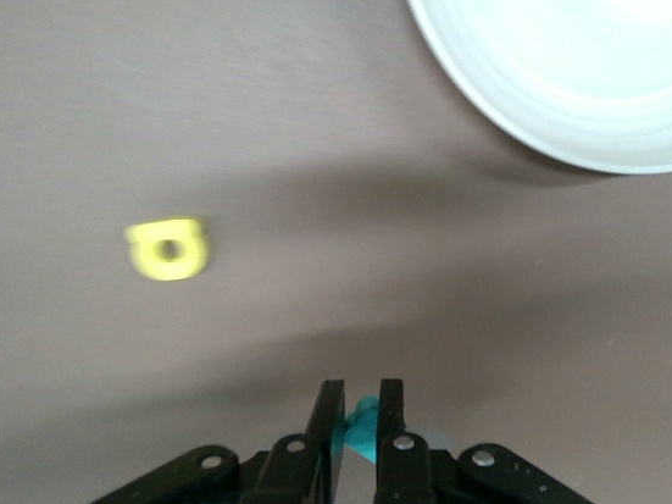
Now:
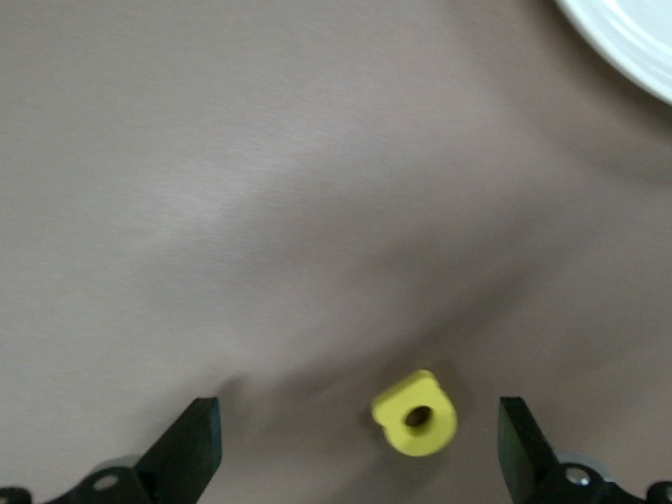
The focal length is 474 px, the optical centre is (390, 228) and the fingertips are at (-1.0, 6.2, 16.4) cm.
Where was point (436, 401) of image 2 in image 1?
[187, 240]
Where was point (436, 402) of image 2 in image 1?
[187, 240]
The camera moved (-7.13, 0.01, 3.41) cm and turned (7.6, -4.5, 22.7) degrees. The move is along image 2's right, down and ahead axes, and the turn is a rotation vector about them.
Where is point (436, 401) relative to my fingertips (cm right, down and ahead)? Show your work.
Match in image 1: (187, 240)
Lens distortion: small
Without the rotation = (187, 240) rotated by (-7.6, 4.5, -22.7) degrees = (257, 371)
Disparity in x = 257 − 436 = -179 px
Pixels from centre = 257 − 390 = -133 px
Depth = (focal length × move right − pixels from centre × move ahead) / disparity = (474 × (-7.13) − (-133) × 3.41) / (-179) = (-3379.62 − (-453.53)) / (-179) = -2926.09 / (-179) = 16.3 cm
Right of the camera = (x − centre x) × depth / focal length = (436 − 390) × 16.3 / 474 = 1.6 cm
Down from the camera = (y − centre y) × depth / focal length = (401 − 228) × 16.3 / 474 = 5.9 cm
Offset = (right, down, depth) − fingertips = (1.6, 5.9, 16.3) − (-1.0, 6.2, 16.4) = (2.6, -0.3, -0.1) cm
If I closed now, would that point be between the fingertips? maybe
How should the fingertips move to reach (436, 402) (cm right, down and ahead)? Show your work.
Match in image 1: (187, 240)
Lens distortion: small
Without the rotation = (187, 240) rotated by (-7.6, 4.5, -22.7) degrees = (257, 371)
Disparity in x = 257 − 436 = -179 px
Pixels from centre = 257 − 390 = -133 px
Depth = (focal length × move right − pixels from centre × move ahead) / disparity = (474 × (-7.13) − (-133) × 3.41) / (-179) = (-3379.62 − (-453.53)) / (-179) = -2926.09 / (-179) = 16.3 cm
Right of the camera = (x − centre x) × depth / focal length = (436 − 390) × 16.3 / 474 = 1.6 cm
Down from the camera = (y − centre y) × depth / focal length = (402 − 228) × 16.3 / 474 = 6.0 cm
Offset = (right, down, depth) − fingertips = (1.6, 6.0, 16.3) − (-1.0, 6.2, 16.4) = (2.6, -0.2, -0.1) cm
If I closed now, would that point be between the fingertips? maybe
